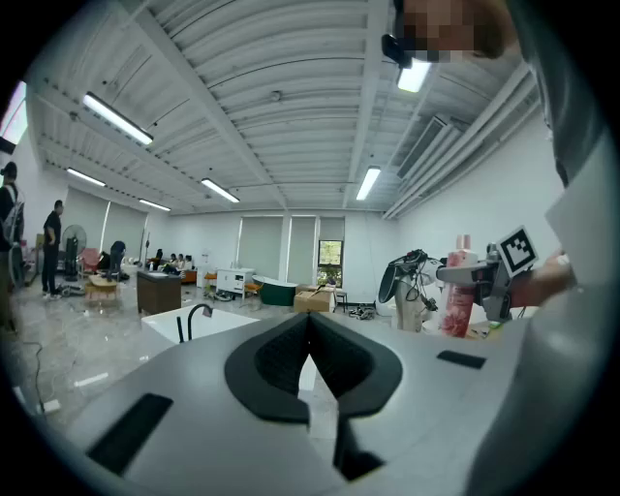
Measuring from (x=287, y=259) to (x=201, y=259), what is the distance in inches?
119.07

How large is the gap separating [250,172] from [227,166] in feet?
1.546

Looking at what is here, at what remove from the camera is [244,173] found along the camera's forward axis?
2668 millimetres

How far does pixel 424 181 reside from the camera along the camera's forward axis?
1882 millimetres

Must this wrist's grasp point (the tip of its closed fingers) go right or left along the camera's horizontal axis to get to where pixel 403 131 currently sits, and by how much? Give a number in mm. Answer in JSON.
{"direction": "right", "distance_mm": 1205}

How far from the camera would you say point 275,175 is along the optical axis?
278.0 centimetres

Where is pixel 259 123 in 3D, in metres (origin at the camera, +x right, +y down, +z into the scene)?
(-0.637, -1.549, 1.501)

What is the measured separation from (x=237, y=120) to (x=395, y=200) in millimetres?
3671

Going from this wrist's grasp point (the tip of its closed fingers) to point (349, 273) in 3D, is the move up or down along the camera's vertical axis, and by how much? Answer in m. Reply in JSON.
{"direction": "down", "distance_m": 0.749}

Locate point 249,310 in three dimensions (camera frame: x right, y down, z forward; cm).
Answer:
(-127.1, 141.8, 283.8)

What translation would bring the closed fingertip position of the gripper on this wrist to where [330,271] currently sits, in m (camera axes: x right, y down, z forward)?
(0.621, 0.740, 4.028)

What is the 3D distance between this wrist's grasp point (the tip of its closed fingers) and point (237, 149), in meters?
2.366

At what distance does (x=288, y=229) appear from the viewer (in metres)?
4.294

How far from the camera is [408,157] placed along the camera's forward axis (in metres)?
1.729

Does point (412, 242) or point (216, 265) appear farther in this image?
point (216, 265)

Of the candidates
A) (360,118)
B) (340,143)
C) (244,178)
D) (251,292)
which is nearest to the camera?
(360,118)

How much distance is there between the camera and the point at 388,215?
3.597 metres

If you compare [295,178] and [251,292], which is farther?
[251,292]

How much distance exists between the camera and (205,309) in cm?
136.6

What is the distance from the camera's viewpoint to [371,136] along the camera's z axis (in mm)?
1606

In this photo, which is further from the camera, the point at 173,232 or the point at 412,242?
the point at 173,232

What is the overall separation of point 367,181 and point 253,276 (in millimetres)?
3460

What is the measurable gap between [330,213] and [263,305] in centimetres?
308.8

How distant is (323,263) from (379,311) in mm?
1980

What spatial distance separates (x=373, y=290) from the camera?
367.7 cm

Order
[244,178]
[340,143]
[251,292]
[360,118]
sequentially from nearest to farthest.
[360,118]
[340,143]
[244,178]
[251,292]

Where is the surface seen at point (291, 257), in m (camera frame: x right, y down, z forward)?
(-0.524, 0.378, 4.233)
